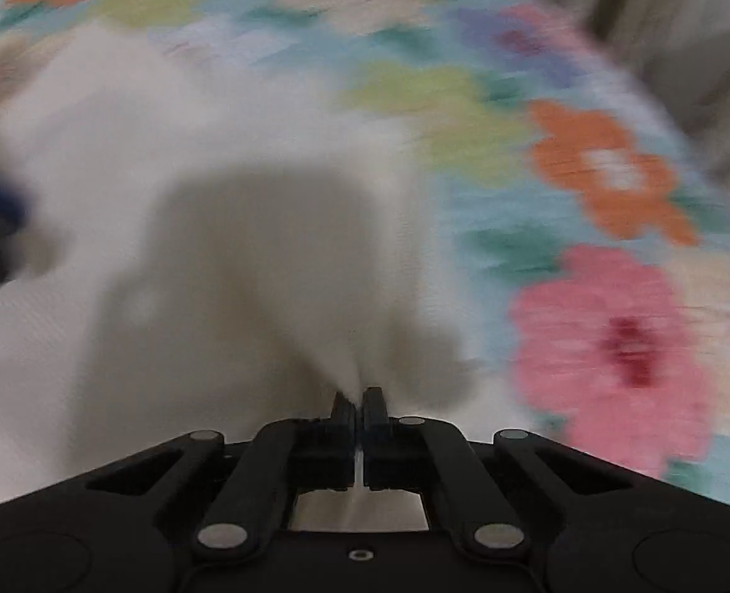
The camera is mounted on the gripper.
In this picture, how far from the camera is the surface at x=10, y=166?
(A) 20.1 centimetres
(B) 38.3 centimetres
(A) 20.1 centimetres
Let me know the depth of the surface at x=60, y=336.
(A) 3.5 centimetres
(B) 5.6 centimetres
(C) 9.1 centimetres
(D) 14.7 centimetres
(D) 14.7 centimetres
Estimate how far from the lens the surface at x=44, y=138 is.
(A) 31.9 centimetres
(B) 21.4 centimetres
(B) 21.4 centimetres
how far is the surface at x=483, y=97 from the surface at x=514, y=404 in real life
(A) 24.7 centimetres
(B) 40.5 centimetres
(A) 24.7 centimetres
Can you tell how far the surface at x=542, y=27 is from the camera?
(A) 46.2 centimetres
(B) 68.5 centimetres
(A) 46.2 centimetres
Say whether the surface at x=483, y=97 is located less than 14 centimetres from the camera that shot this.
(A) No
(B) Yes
(A) No
